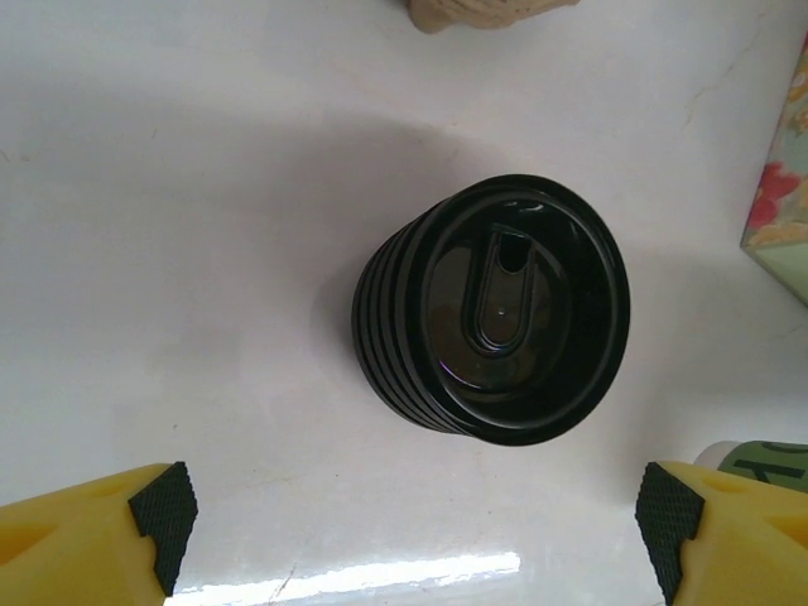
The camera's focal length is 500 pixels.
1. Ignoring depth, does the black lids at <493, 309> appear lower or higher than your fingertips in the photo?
higher
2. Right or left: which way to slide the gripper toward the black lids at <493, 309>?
right
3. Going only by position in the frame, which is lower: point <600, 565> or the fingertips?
point <600, 565>
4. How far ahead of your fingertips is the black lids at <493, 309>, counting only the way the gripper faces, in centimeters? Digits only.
9.5
